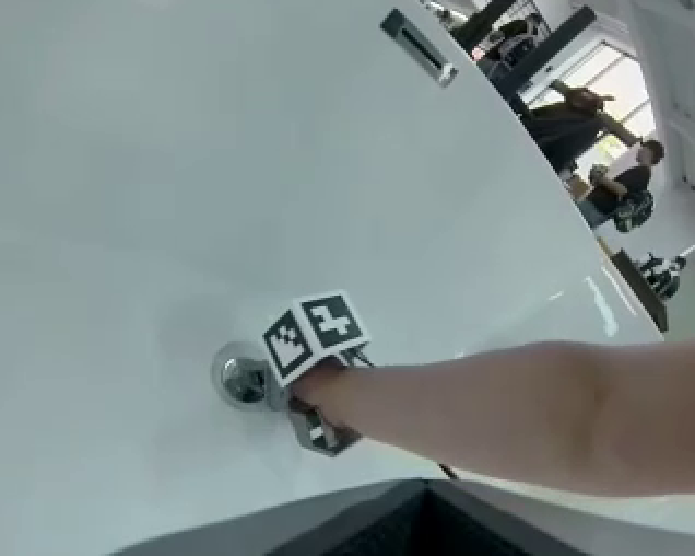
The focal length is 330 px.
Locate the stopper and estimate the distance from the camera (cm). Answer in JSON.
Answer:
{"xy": [239, 377], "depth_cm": 42.8}

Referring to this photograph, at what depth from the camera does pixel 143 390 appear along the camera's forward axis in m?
0.357

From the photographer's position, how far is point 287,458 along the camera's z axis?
0.424 meters

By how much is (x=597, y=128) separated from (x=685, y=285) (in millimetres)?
4525

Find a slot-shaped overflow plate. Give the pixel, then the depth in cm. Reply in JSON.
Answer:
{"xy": [422, 51], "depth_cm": 29.9}

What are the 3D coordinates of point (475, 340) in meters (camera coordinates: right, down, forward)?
(0.274, 0.133, 0.667)

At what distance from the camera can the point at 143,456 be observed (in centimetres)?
33.1

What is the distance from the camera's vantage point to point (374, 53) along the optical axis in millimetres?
295

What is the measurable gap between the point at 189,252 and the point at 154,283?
0.055 metres

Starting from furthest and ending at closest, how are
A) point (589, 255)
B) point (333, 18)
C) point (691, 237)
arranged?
1. point (691, 237)
2. point (589, 255)
3. point (333, 18)

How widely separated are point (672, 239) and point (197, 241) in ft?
19.812

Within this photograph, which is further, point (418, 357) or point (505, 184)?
point (418, 357)

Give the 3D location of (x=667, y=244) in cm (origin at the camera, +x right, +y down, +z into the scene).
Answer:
(481.2, -69.7, 365.6)

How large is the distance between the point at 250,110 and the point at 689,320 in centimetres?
593.8

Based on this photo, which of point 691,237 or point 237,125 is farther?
point 691,237

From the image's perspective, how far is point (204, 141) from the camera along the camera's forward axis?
312mm

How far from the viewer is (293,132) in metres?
0.331

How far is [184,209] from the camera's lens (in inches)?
13.77

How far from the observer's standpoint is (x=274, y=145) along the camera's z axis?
0.334 m
